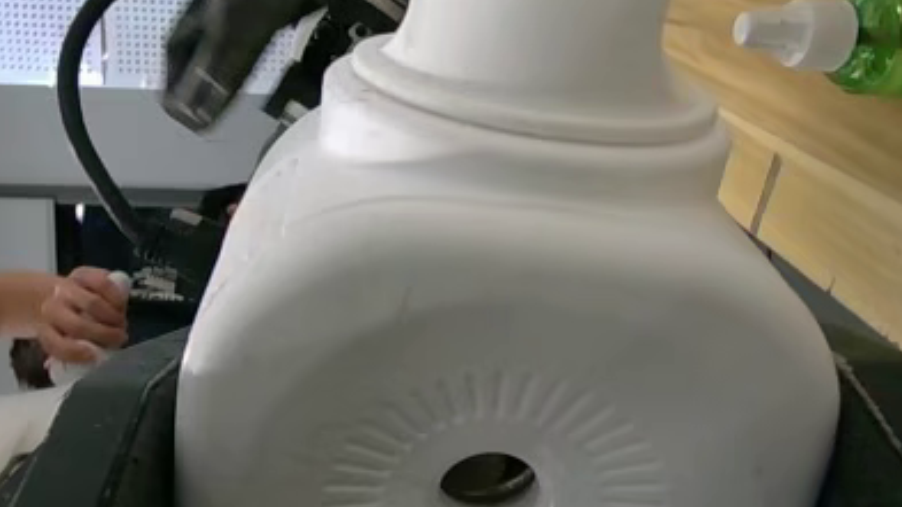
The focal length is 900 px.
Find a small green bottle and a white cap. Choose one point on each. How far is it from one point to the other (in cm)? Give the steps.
Small green bottle: pixel (887, 37), depth ≈ 34.0 cm
White cap: pixel (811, 33), depth ≈ 34.2 cm
Gap in the image plane ≈ 2.9 cm
Depth gap = 34.2 - 34.0 = 0.2 cm
Straight-line distance = √(gap in the image plane² + depth gap²) = √(2.9² + 0.2²) = 2.9 cm
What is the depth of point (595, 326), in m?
0.07
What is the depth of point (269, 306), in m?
0.07
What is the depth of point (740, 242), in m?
0.07
